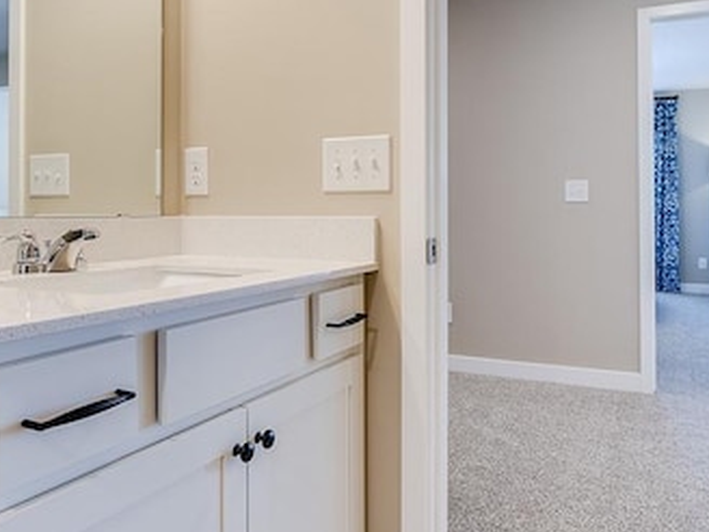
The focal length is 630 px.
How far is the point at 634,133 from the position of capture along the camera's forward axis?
3401 millimetres

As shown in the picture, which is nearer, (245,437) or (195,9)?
(245,437)

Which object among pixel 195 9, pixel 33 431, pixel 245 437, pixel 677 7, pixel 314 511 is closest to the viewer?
pixel 33 431

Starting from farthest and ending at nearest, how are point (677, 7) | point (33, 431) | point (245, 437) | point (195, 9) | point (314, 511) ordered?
1. point (677, 7)
2. point (195, 9)
3. point (314, 511)
4. point (245, 437)
5. point (33, 431)

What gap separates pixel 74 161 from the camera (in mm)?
1416

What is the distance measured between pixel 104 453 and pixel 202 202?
899 millimetres

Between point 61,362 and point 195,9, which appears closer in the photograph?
point 61,362

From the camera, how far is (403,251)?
1.37m

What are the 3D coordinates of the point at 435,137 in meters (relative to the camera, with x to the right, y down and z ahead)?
(0.18, -0.28, 1.36)

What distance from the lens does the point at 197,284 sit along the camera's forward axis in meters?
1.06

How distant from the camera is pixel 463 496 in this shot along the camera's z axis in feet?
7.41

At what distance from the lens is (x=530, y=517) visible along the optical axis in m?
2.11

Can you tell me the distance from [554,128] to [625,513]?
2154 millimetres

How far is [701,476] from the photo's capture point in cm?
243

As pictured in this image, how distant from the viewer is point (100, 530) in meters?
0.81

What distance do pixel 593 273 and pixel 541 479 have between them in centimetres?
152

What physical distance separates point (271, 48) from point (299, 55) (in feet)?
0.28

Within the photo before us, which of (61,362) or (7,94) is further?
(7,94)

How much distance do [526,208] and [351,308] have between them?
8.49 ft

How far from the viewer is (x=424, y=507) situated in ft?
4.61

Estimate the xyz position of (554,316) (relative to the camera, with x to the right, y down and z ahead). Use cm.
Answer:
(113, 27, 367)

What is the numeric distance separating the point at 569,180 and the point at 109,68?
2.79 meters

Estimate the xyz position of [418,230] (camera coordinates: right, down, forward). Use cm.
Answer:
(13, -8, 134)
